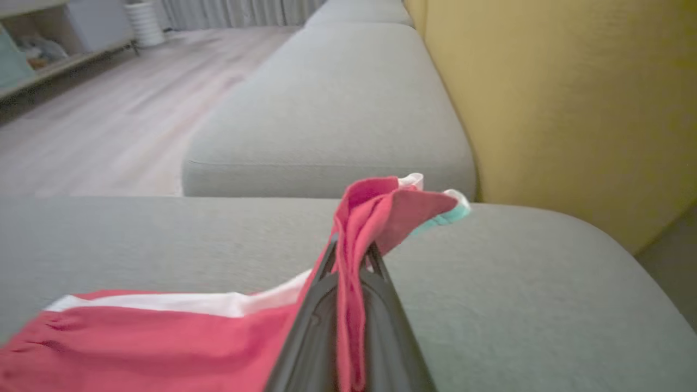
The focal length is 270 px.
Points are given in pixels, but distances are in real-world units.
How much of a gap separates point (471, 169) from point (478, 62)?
0.239 metres

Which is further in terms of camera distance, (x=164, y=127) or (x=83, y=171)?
(x=164, y=127)

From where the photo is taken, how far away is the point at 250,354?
0.168 m

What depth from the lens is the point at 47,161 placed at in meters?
1.169

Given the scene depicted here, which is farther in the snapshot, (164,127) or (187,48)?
(187,48)

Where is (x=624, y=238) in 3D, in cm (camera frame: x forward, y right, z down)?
(41.0, 43.9, 3.4)

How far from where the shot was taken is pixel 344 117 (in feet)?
1.686

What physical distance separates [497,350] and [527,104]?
339 millimetres

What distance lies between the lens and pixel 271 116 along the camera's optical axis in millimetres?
532

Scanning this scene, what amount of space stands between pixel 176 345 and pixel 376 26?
1.305m

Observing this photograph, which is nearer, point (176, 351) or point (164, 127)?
point (176, 351)

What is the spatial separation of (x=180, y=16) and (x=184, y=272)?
3.976 metres

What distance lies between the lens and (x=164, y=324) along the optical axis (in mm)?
178

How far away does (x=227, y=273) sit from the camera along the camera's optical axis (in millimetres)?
253

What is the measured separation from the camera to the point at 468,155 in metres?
0.477

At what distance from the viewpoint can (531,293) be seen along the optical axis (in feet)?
0.776

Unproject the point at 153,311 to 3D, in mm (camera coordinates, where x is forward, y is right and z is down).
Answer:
(181, -134, 65)
